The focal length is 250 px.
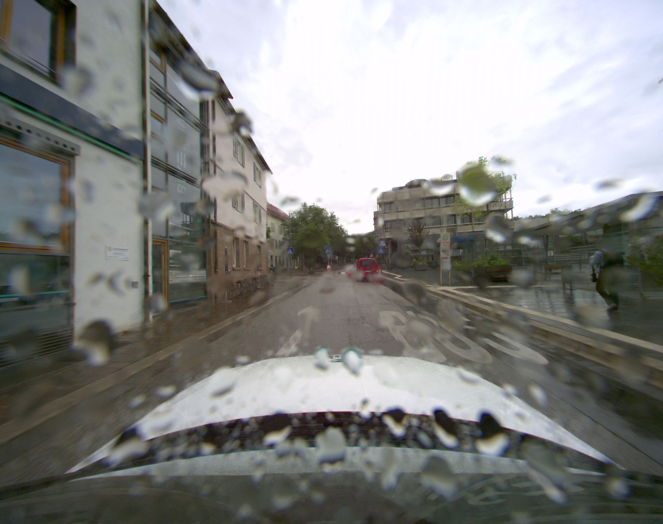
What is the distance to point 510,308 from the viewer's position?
686cm

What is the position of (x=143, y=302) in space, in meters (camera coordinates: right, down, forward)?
(-4.74, 1.02, 6.11)

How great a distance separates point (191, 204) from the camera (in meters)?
9.33

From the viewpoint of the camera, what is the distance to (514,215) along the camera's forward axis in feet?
135

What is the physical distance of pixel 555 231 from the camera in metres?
12.3

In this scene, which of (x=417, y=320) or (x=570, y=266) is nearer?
(x=417, y=320)

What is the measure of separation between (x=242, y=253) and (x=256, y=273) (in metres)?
2.51

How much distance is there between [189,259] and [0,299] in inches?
242

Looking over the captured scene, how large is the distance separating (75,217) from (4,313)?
186 cm

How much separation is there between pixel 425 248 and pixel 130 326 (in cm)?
4005

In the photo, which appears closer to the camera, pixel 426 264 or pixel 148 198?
pixel 148 198

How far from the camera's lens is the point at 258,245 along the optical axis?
16.2m

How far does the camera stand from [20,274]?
431 cm

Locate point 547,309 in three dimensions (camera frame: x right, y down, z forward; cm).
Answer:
(549, 125, 644)

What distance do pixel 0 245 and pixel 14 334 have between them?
1402 mm

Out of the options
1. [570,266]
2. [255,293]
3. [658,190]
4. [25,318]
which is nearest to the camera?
[25,318]

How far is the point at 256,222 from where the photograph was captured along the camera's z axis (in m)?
16.6

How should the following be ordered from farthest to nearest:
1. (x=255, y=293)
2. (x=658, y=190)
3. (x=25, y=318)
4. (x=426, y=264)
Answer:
1. (x=426, y=264)
2. (x=255, y=293)
3. (x=658, y=190)
4. (x=25, y=318)

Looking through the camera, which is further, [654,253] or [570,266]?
[570,266]

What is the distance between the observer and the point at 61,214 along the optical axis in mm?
4830

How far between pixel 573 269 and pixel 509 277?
4.68 m

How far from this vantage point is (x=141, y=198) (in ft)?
20.2

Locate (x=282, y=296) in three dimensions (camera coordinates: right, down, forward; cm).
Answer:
(-242, 160, 1116)
